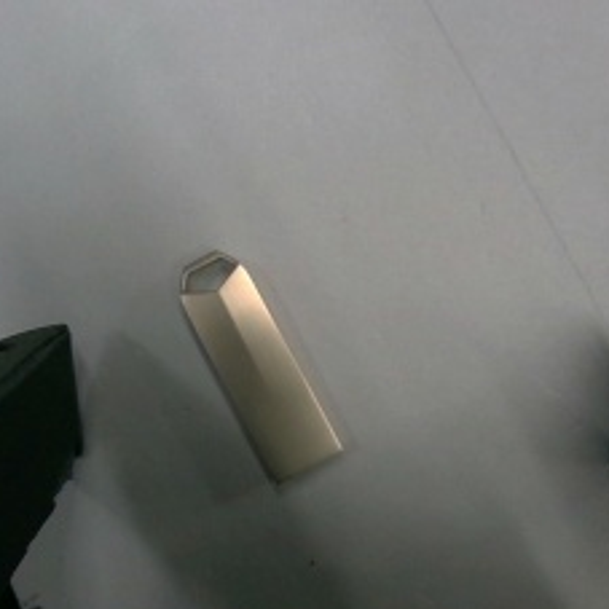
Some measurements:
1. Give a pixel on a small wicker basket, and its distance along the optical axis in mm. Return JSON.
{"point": null, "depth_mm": null}
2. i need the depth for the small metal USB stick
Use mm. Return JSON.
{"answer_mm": 98}
